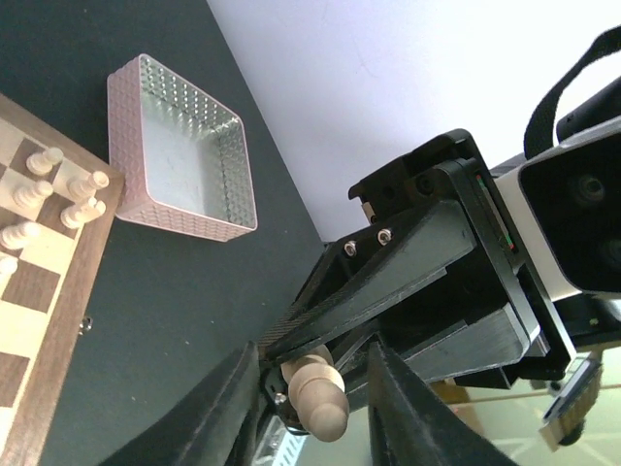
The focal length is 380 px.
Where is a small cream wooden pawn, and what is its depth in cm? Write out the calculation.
Position in the image: (40, 162)
Endpoints: (29, 169), (62, 152)
Size in the image = √((62 - 29)² + (169 - 152)²) = 37 px
True size ≈ 2.9 cm
Distance = focal length · true size / size in the image = 380 · 2.9 / 37 = 29.8 cm
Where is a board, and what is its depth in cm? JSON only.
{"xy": [44, 296], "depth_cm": 26.8}
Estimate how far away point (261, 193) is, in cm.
62.6
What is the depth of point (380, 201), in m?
0.165
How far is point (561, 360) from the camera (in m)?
0.141
